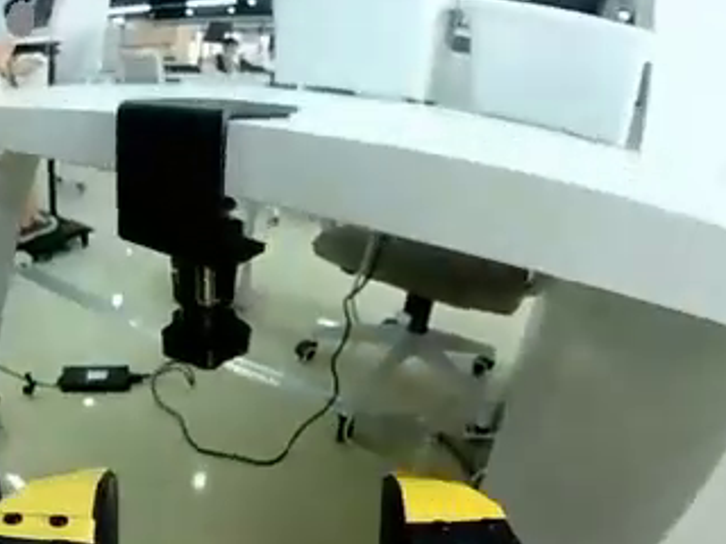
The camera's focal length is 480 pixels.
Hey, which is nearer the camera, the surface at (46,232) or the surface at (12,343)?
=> The closer one is the surface at (12,343).
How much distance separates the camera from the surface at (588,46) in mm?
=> Estimated at 808 millimetres.
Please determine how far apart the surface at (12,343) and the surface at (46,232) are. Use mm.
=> Just about 784 millimetres.
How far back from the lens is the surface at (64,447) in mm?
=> The camera is 857 millimetres from the surface at (64,447).
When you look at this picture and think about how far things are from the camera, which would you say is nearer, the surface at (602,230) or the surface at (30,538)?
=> Should be the surface at (30,538).
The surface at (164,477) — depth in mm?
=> Estimated at 874 millimetres.
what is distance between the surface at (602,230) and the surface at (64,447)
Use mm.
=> About 1103 millimetres apart.
